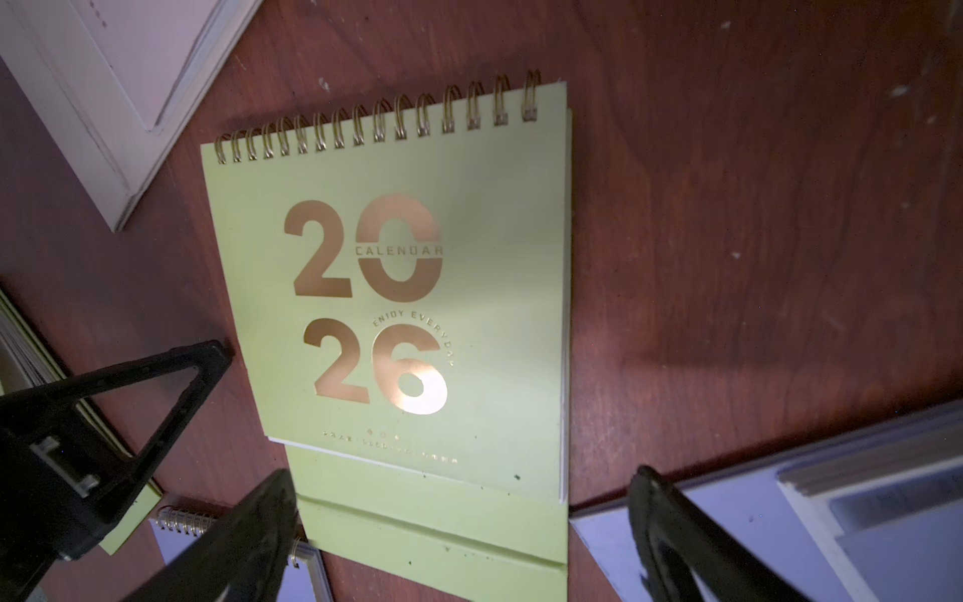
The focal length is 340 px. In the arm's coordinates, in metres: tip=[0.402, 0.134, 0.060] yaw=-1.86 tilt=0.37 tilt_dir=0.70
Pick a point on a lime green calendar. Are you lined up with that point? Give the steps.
Lime green calendar: pixel (392, 220)
Going straight down, the gripper lands at: (500, 407)
Error right in the picture: about -0.044 m
Error up in the picture: about 0.066 m
Picture right, in the arm's axes = (cos(yaw), sin(yaw)) = (cos(-1.86), sin(-1.86)) = (-0.285, -0.958)
Picture up, in the arm's axes = (-sin(yaw), cos(yaw)) = (0.958, -0.285)
Move = error right * picture right + error up * picture up = -0.044 * (-0.285, -0.958) + 0.066 * (0.958, -0.285) = (0.076, 0.023) m
New position = tip + move = (0.402, 0.134) + (0.076, 0.023) = (0.478, 0.157) m
Distance to move = sqrt(0.076^2 + 0.023^2) = 0.079 m
Lined up (within 0.02 m)? 0.079 >= 0.02, so no
